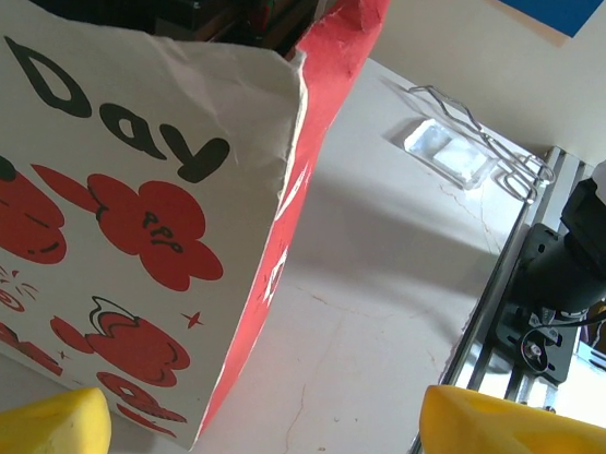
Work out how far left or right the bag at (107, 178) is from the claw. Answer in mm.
Left 42 millimeters.
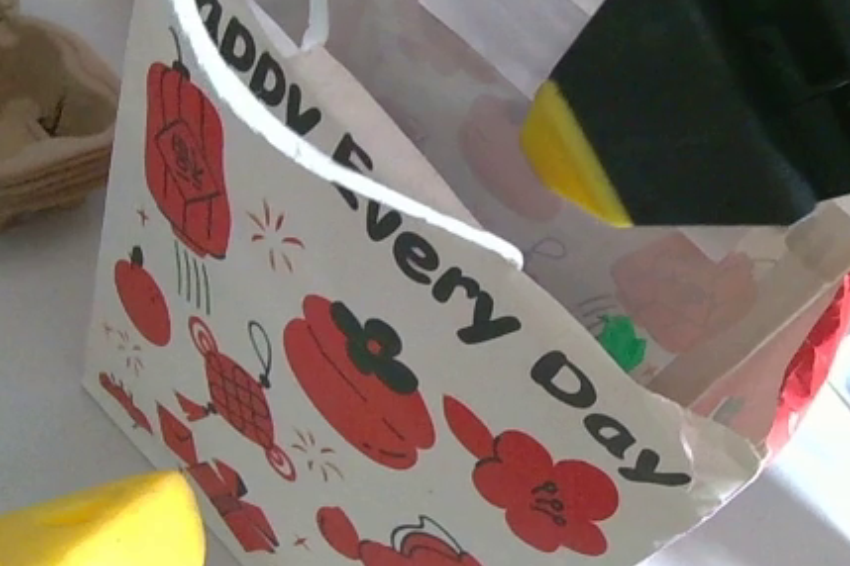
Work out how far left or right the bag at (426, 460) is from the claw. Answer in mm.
Left 32 millimeters.
